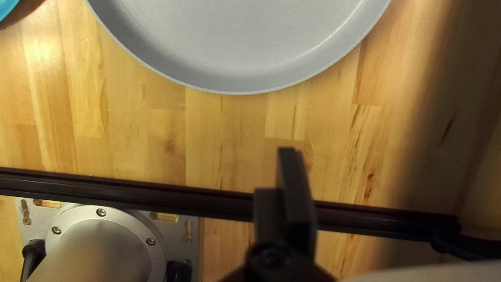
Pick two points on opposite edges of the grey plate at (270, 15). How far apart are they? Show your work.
True span ≈ 21.4 cm
Edge pixels: (96, 15), (381, 15)
Apparent span = 381 − 96 = 285 px
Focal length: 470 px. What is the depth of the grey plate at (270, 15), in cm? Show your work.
Distance = focal length × true span / apparent span = 470 × 21.4 / 285 = 35.3 cm
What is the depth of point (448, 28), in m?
0.358
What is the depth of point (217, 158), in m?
0.431
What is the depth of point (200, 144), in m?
0.427
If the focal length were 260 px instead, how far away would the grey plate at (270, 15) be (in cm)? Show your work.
Distance = focal length × true span / apparent span = 260 × 21.4 / 285 = 19.5 cm
